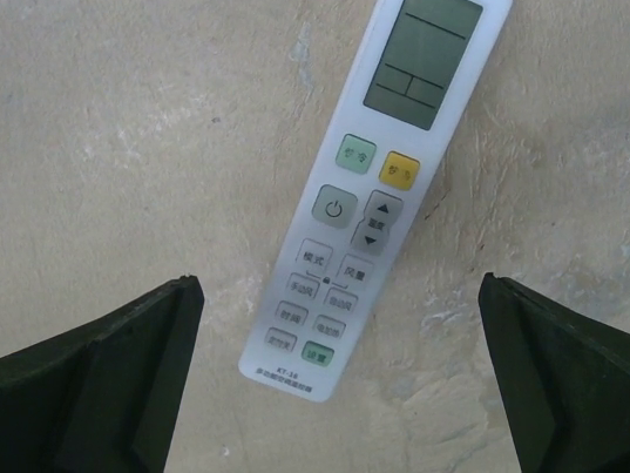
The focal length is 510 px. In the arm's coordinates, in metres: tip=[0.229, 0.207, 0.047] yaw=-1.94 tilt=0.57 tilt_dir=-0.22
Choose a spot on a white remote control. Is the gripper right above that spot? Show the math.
White remote control: pixel (442, 6)
Where the gripper would land: (345, 269)
Error right in the picture ~ 0.026 m
Error up in the picture ~ 0.079 m
Picture right, in the arm's axes = (cos(yaw), sin(yaw)) = (cos(-1.94), sin(-1.94)) = (-0.361, -0.933)
Picture up, in the arm's axes = (-sin(yaw), cos(yaw)) = (0.933, -0.361)
Move = error right * picture right + error up * picture up = 0.026 * (-0.361, -0.933) + 0.079 * (0.933, -0.361) = (0.064, -0.053) m
Goal = tip + move = (0.229, 0.207) + (0.064, -0.053) = (0.293, 0.154) m
Length of the move = sqrt(0.064**2 + (-0.053)**2) = 0.083 m
Lined up (within 0.02 m)? 0.083 >= 0.02, so no
